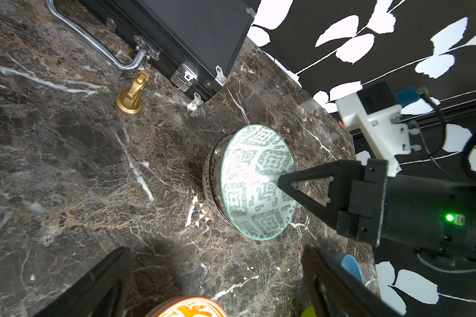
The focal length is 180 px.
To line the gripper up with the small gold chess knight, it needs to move 9 centimeters left.
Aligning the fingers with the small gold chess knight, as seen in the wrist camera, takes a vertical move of 6 centimeters up.
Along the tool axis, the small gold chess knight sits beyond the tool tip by 13 centimeters.
